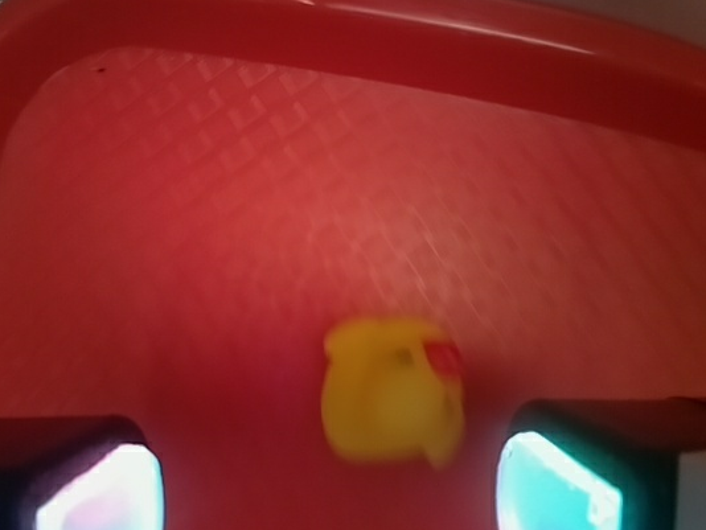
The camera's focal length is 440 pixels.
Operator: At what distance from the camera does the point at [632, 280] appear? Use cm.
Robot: The camera is 12.7cm from the point at [632, 280].
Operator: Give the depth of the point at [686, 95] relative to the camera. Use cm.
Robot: That's 11.9cm.
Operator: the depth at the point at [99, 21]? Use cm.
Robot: Somewhere near 12.3cm.
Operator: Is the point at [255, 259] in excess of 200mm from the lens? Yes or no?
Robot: no
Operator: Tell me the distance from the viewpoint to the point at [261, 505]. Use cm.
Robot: Maybe 12.0cm.
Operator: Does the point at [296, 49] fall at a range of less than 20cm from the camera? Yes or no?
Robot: yes
